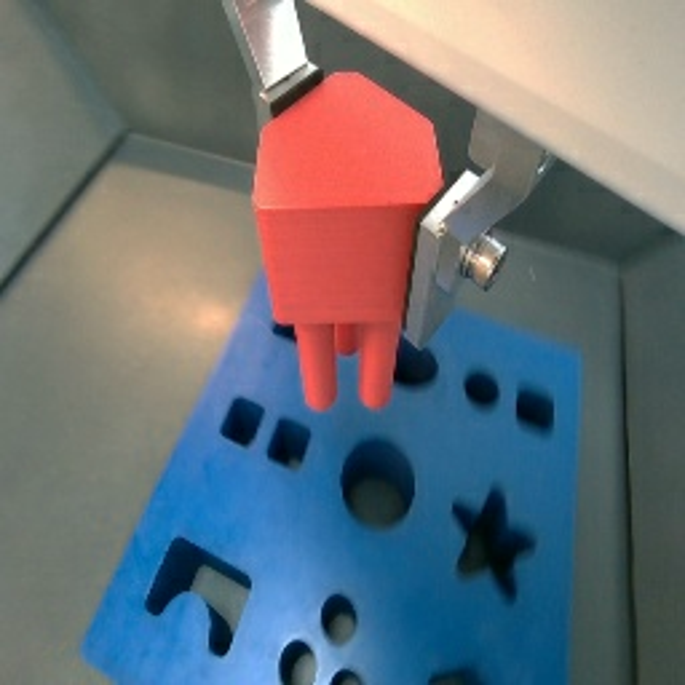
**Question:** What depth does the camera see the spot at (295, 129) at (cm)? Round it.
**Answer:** 12 centimetres

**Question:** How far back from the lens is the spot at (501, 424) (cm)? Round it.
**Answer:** 25 centimetres

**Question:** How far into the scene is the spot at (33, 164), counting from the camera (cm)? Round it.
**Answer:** 42 centimetres

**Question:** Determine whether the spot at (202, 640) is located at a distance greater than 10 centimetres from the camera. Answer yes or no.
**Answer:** yes

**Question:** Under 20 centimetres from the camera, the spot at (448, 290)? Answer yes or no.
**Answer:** yes

